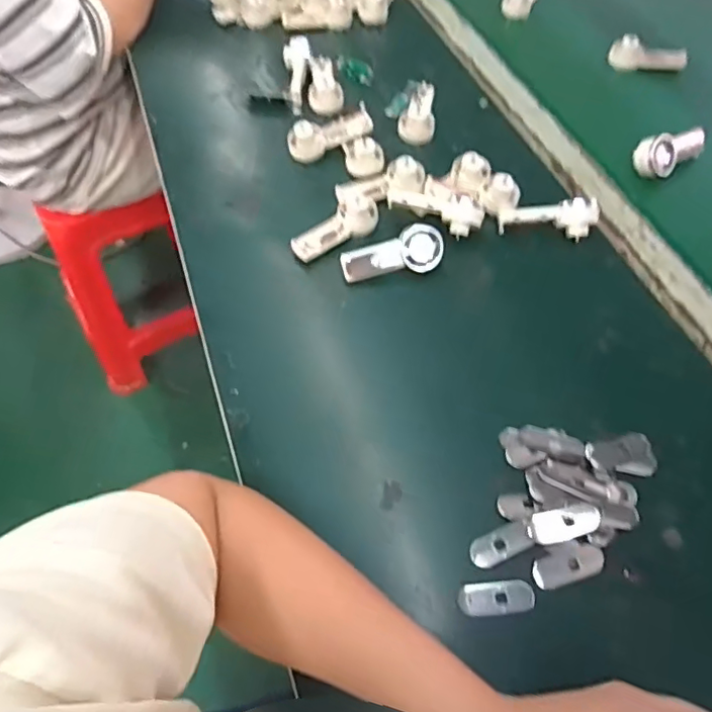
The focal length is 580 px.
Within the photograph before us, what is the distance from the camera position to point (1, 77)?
2.604ft

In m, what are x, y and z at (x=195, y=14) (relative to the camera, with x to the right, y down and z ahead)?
(-0.225, -0.479, 0.812)

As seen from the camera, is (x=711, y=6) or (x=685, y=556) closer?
(x=685, y=556)

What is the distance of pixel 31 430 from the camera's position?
129.1 cm

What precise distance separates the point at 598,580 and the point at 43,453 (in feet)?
4.04

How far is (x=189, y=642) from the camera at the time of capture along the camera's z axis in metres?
0.27

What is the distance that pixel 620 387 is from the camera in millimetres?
491

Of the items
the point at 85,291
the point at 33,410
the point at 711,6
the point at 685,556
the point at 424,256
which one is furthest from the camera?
the point at 33,410

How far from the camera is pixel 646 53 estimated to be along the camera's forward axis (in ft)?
2.38

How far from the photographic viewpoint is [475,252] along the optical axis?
56.0 cm

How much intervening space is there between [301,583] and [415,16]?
758mm

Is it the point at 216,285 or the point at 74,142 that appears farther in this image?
the point at 74,142

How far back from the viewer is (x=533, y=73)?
0.81 m

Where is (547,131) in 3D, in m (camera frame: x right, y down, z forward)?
(0.220, -0.257, 0.664)

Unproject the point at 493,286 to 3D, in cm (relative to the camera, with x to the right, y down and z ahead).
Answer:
(12.9, -6.5, 54.4)

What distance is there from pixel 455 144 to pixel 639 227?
0.715 ft

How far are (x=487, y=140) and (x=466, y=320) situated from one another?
25.2cm

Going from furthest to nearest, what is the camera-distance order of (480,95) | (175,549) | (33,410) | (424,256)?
(33,410)
(480,95)
(424,256)
(175,549)

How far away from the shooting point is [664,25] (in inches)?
30.20

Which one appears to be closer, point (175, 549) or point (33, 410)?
point (175, 549)

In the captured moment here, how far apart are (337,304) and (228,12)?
0.51 metres

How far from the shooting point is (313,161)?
0.64 m

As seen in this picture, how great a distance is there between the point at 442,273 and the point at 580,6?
1.812 feet
